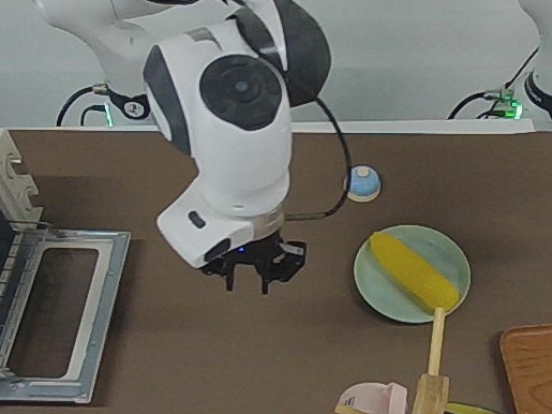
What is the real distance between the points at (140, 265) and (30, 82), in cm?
110.1
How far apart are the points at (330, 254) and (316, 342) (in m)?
0.17
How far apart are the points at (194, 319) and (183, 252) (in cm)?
39.2
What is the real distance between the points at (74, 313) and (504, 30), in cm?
136.9
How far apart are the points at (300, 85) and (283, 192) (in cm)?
10.5
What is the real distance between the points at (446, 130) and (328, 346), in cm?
51.4
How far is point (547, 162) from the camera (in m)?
1.21
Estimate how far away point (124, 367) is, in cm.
95.9
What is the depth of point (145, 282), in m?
1.04
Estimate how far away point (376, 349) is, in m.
0.98
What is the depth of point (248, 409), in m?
0.92
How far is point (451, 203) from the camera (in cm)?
114.8
